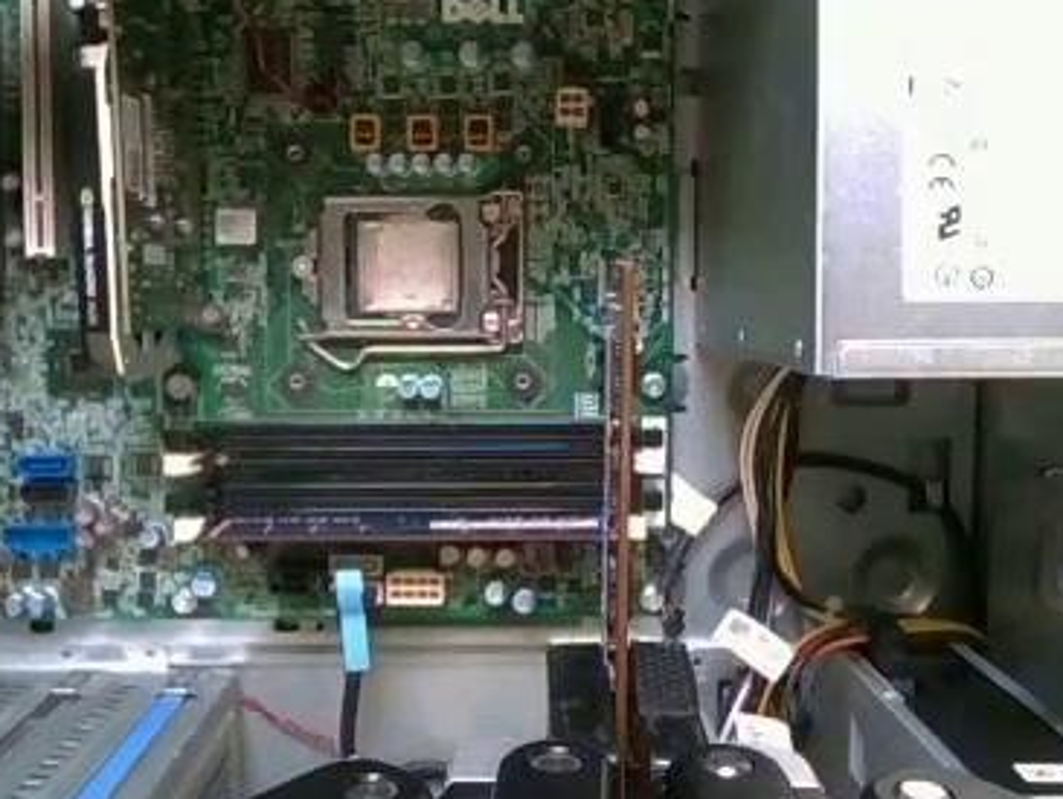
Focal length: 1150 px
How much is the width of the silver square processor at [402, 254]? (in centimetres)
3.3 cm
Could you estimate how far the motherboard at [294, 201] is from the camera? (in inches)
14.9 in
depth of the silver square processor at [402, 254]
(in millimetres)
376 mm
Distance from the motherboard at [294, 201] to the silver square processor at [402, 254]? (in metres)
0.040 m
